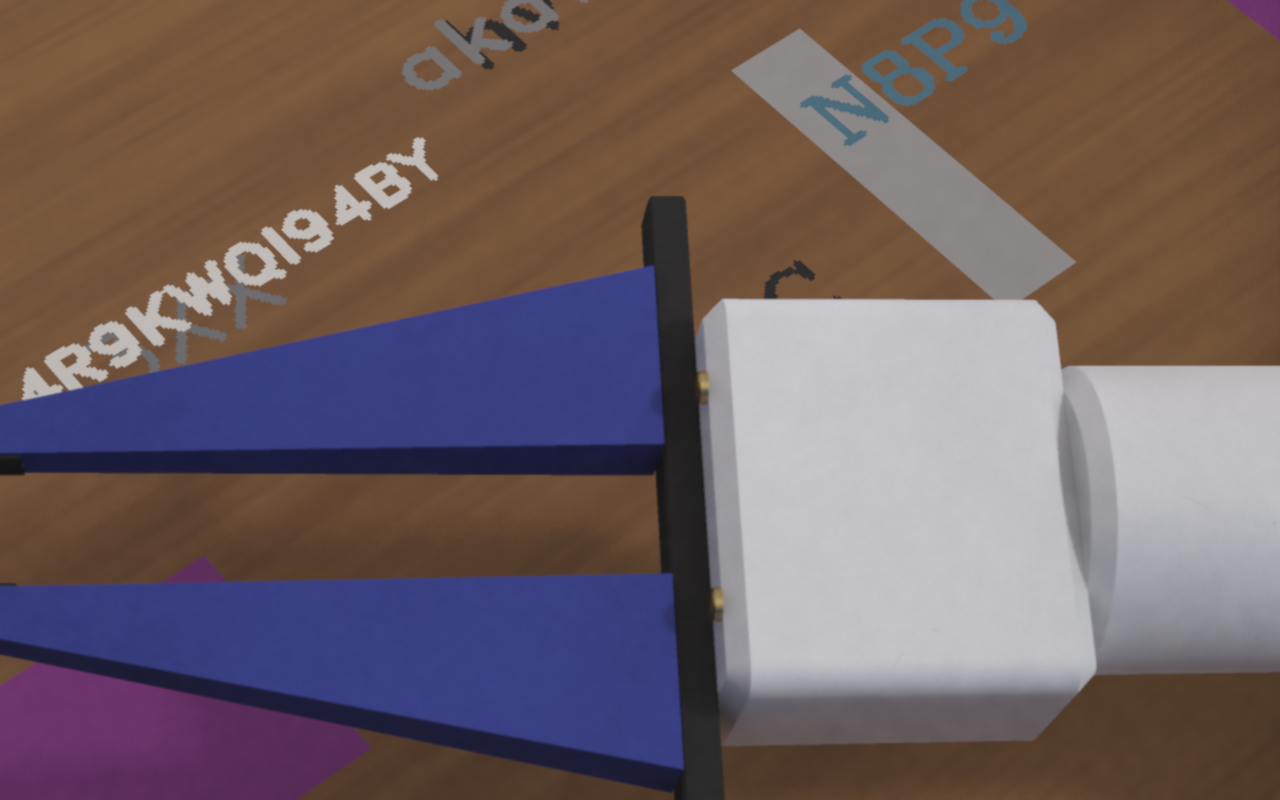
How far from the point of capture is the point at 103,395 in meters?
0.405

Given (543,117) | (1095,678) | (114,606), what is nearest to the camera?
(114,606)

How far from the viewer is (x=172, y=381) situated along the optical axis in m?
0.407

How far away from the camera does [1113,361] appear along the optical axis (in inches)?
20.85

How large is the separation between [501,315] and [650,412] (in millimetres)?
27

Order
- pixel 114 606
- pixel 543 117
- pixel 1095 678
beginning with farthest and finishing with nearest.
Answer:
pixel 543 117, pixel 1095 678, pixel 114 606

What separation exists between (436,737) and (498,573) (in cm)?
10.5

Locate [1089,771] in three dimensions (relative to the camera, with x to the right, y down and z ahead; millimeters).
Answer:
(78, 65, 476)

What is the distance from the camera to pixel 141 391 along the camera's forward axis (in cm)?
40.6

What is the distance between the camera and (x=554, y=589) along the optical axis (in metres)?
0.400

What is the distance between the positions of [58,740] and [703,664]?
139mm

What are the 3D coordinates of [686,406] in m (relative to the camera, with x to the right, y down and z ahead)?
(0.007, 0.001, 0.415)

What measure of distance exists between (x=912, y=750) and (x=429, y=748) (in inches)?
3.33

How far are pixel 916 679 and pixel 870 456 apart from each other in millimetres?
34

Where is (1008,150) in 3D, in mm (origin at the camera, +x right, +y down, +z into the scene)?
(76, -51, 562)

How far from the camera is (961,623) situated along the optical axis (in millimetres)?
394

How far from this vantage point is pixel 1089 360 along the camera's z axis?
53.0 cm

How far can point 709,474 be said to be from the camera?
40.6 centimetres

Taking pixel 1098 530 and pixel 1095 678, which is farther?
pixel 1095 678

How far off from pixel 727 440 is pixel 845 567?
0.026m

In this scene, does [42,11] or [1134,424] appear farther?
[42,11]

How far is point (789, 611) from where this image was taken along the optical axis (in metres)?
0.392

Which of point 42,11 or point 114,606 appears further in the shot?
point 42,11
